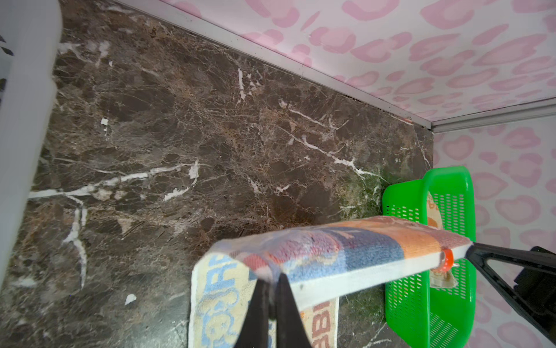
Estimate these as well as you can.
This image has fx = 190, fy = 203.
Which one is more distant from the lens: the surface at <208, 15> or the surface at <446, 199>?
surface at <446, 199>
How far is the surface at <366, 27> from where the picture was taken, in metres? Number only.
0.271
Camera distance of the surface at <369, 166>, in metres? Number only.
0.423
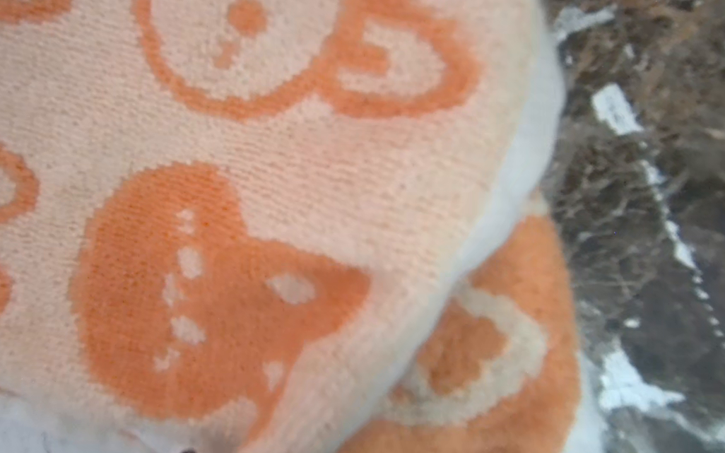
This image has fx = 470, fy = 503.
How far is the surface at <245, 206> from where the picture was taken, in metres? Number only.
0.085
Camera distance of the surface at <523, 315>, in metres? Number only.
0.096
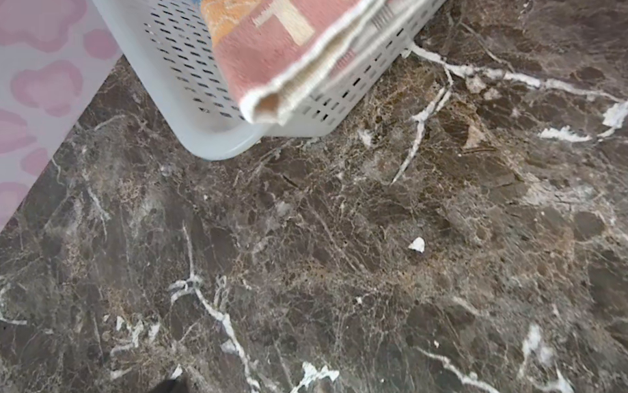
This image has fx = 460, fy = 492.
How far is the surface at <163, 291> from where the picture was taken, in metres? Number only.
0.406
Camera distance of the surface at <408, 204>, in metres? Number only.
0.300
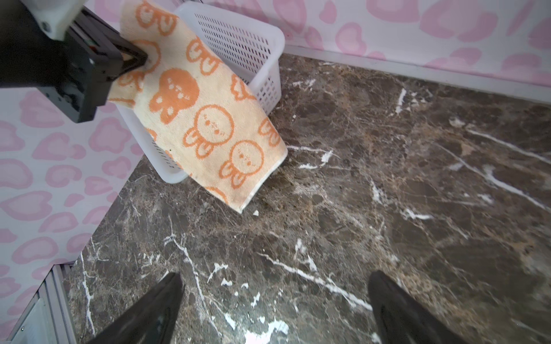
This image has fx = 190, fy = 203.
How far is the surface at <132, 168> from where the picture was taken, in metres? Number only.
0.560
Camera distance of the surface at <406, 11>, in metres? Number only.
0.256
